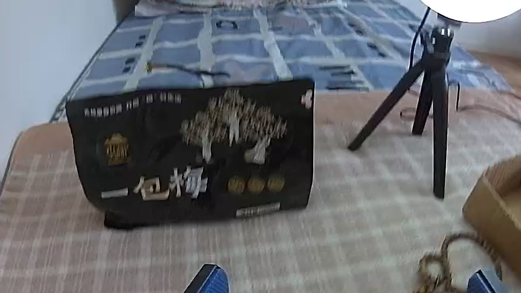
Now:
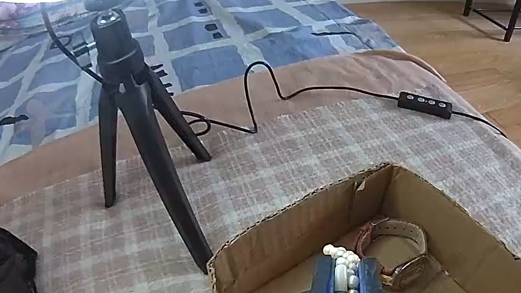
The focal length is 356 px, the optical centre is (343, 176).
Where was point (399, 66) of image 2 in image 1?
[520, 103]
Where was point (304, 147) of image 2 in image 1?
[481, 140]
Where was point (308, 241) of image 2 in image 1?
[507, 185]
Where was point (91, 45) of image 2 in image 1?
[265, 35]
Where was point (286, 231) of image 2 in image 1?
[504, 172]
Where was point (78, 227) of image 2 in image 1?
[335, 158]
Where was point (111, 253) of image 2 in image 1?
[371, 177]
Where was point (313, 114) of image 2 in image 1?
[480, 123]
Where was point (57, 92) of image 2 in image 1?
[252, 64]
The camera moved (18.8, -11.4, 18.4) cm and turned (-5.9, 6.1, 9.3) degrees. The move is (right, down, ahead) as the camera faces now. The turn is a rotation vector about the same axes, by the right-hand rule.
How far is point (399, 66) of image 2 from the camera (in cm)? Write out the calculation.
Same point in image 1: (520, 103)
Lens distortion: too large to triangulate
Depth ≈ 52.0 cm
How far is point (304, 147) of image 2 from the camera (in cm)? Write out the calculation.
Same point in image 1: (481, 140)
Lens distortion: too large to triangulate
Depth ≈ 37.1 cm
